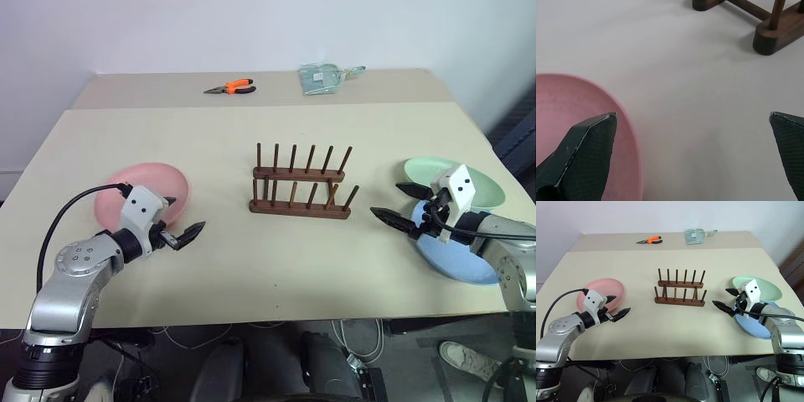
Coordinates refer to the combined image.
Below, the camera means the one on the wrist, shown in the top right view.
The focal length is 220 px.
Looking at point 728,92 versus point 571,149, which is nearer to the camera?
point 571,149

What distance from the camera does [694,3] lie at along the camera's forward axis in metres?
0.266

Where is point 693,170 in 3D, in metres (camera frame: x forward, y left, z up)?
(0.150, -0.016, -0.048)

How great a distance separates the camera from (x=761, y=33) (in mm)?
199

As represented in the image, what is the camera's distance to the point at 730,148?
15.6 centimetres

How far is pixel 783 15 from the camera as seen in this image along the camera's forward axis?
213 mm

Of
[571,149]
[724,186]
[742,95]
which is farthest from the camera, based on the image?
[742,95]

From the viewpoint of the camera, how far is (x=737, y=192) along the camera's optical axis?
135mm

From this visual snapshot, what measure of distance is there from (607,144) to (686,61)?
0.147m

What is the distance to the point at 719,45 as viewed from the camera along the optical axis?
0.227 meters

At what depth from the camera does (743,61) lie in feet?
0.690

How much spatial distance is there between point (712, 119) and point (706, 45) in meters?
0.091

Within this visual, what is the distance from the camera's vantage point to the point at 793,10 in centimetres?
21.5

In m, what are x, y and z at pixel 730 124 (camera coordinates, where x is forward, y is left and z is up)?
(0.169, -0.046, -0.018)

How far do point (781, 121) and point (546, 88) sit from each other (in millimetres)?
186

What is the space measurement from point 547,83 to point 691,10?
18.3 centimetres

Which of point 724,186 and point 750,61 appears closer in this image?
point 724,186
